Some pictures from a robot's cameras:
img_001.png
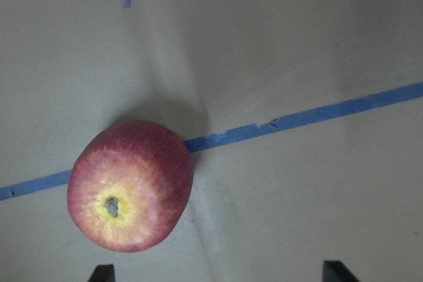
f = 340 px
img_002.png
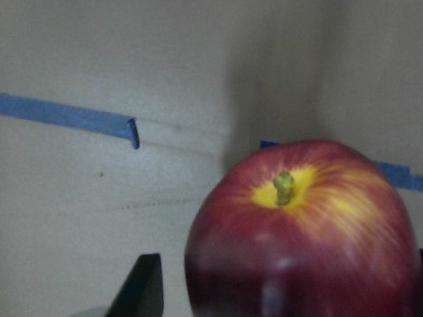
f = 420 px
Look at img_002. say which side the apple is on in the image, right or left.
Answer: right
